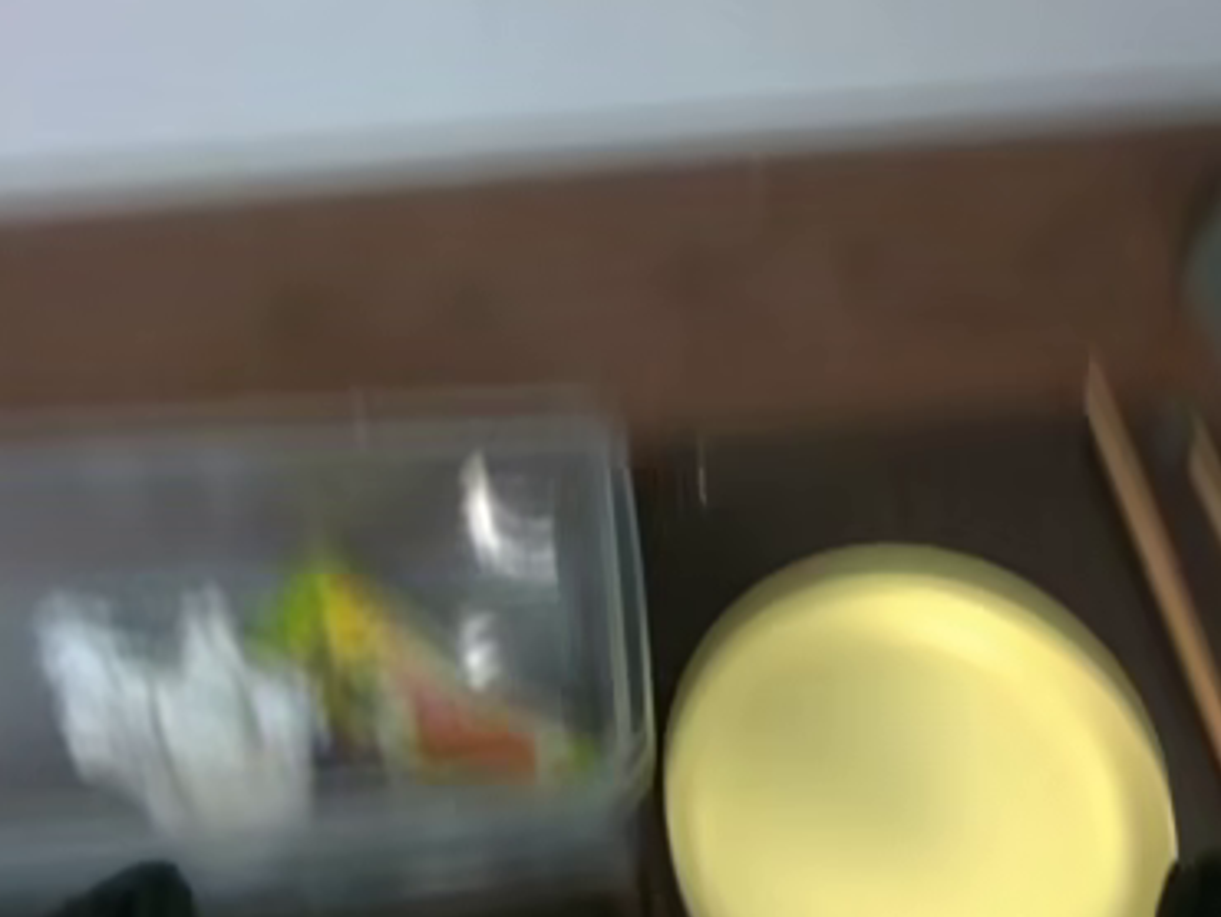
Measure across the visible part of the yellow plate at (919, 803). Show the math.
Physical size: about 18.5 cm
Opposite edges: (668, 799), (1172, 837)
Size in the image = sqrt((1172 - 668)^2 + (837 - 799)^2) = 505 px
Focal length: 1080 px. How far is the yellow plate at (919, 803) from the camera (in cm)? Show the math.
Depth = focal length * physical size / size in the image = 1080 * 18.5 / 505 = 39.6 cm
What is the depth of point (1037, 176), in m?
0.593
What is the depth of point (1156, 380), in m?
0.521
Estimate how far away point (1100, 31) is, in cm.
57.0
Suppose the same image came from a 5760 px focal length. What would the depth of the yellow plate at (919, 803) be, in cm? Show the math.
Depth = focal length * physical size / size in the image = 5760 * 18.5 / 505 = 211.0 cm
